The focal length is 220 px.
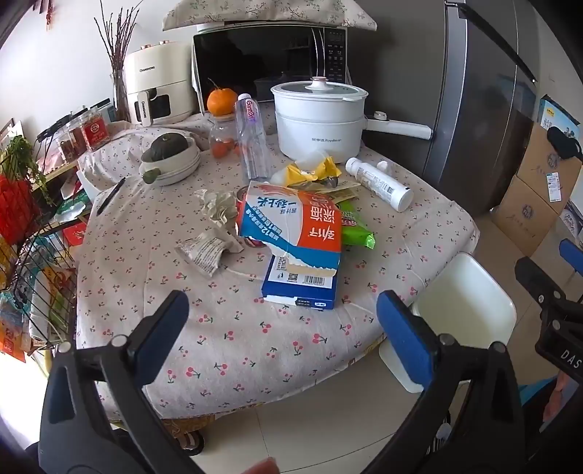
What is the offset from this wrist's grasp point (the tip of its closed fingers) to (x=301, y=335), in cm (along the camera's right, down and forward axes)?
(2.3, 8.9, 11.1)

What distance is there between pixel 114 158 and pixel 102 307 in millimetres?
532

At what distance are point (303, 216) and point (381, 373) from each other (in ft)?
1.526

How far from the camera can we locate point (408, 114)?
0.566 m

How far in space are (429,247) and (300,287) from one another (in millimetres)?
239

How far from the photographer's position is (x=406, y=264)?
0.306m

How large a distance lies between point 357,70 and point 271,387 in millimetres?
1041

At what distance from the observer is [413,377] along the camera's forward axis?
6.0 centimetres

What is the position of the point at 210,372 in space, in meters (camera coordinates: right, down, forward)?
(-0.081, 0.162, 0.207)

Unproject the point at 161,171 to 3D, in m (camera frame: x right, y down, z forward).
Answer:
(-0.280, -0.136, 0.456)

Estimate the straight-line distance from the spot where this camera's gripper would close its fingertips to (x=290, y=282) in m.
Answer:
0.144

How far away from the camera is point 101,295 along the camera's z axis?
26.3cm

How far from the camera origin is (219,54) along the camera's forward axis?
445 mm

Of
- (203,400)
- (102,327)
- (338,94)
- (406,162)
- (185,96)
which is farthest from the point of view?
(406,162)

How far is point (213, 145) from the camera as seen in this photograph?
1.787 ft

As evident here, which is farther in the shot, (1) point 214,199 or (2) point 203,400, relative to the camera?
(1) point 214,199

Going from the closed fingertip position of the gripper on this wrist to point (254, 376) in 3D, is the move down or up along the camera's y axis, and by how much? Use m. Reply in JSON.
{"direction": "down", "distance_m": 0.131}

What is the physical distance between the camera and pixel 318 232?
270mm

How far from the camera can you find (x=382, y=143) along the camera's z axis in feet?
2.453

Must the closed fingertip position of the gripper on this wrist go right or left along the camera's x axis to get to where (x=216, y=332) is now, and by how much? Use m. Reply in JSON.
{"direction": "left", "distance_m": 0.078}

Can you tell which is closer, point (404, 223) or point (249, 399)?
point (249, 399)

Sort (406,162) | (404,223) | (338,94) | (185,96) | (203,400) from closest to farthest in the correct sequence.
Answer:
(203,400) < (404,223) < (338,94) < (185,96) < (406,162)

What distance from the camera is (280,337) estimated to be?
0.240m

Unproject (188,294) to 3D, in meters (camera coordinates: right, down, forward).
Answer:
(-0.130, 0.091, 0.286)

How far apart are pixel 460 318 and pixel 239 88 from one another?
850 mm

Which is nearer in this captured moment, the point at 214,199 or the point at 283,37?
the point at 214,199

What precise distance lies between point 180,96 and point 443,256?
2.662ft
